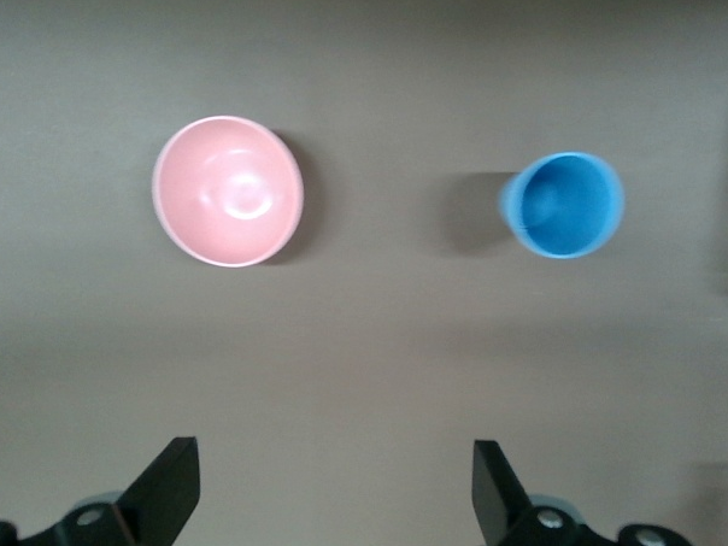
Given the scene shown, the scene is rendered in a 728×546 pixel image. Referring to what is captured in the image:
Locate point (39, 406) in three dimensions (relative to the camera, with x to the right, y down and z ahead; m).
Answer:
(-0.378, 0.156, 0.542)

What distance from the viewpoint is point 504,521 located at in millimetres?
114

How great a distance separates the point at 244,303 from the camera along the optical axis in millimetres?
505

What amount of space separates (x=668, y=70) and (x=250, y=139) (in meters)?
0.40

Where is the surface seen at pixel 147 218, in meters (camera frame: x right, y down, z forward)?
(-0.227, -0.057, 0.493)

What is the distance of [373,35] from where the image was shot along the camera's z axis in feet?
1.47

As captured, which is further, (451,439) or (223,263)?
(451,439)

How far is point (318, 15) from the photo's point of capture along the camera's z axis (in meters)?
0.45

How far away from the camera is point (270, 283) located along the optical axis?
0.50m

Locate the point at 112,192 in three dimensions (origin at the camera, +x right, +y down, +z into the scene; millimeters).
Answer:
(-262, -84, 489)

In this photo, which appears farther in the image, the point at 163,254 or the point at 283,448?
the point at 283,448

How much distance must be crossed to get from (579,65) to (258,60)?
1.014 feet

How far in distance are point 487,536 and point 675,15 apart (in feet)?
1.66

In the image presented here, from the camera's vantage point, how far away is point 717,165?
1.486 feet

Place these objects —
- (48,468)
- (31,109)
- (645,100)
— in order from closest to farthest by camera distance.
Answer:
(645,100)
(31,109)
(48,468)

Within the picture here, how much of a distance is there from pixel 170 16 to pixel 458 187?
1.070 ft

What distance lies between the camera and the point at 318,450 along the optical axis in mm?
534

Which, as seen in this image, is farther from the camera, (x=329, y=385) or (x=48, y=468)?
(x=48, y=468)

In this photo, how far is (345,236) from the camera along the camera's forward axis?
1.594 feet

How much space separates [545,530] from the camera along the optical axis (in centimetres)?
9.9

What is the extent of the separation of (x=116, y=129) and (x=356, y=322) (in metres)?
0.32

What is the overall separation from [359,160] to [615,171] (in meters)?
0.26

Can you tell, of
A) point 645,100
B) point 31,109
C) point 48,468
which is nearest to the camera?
point 645,100
